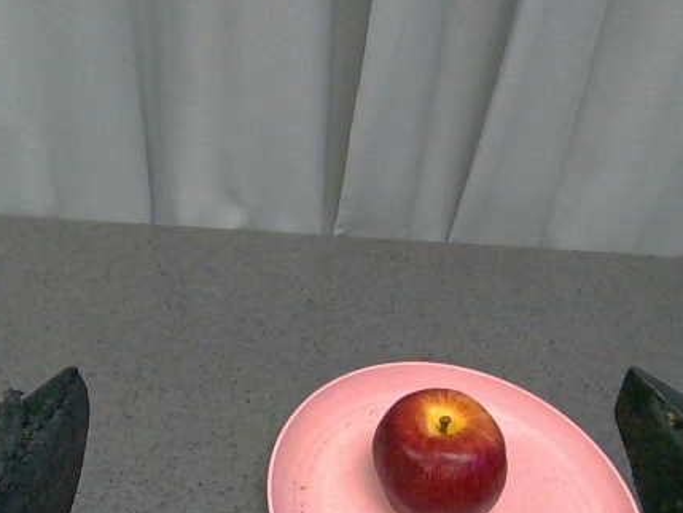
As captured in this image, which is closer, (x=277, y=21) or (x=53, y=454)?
(x=53, y=454)

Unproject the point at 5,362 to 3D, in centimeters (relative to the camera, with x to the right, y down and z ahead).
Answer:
(-26.8, 8.5, 48.3)

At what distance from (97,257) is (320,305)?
0.758ft

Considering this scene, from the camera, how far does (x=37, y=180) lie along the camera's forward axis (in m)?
0.655

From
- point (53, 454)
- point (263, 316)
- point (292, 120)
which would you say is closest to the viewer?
point (53, 454)

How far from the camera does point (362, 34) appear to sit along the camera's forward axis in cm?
60.3

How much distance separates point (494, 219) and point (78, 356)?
44.3 centimetres

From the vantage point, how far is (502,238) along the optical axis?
2.350 ft

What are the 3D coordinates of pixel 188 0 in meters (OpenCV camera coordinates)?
(-0.139, -0.232, 0.571)

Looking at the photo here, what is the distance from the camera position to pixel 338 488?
1.342 feet

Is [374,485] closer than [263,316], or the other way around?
[374,485]

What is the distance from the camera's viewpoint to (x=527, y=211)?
27.44 inches

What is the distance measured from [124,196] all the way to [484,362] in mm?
404

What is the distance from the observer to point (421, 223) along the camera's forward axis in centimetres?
70.7

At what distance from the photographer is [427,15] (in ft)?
1.901

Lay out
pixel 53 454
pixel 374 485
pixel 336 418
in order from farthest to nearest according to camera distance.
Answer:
1. pixel 336 418
2. pixel 374 485
3. pixel 53 454

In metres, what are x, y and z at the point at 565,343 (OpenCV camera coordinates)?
(0.200, 0.078, 0.586)

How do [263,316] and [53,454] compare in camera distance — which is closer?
[53,454]

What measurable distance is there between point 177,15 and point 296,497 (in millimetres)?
434

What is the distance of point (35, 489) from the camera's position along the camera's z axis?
0.077 m

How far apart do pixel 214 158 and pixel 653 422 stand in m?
0.602

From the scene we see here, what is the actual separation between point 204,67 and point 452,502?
1.466 feet

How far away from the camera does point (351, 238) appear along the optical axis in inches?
27.56
